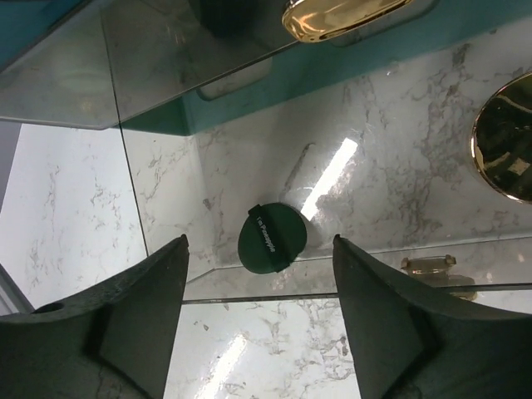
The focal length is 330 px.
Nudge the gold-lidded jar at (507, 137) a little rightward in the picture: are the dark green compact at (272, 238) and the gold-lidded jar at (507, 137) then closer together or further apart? further apart
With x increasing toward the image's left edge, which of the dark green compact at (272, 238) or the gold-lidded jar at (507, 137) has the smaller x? the gold-lidded jar
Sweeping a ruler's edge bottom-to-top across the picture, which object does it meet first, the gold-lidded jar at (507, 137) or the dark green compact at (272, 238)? the dark green compact
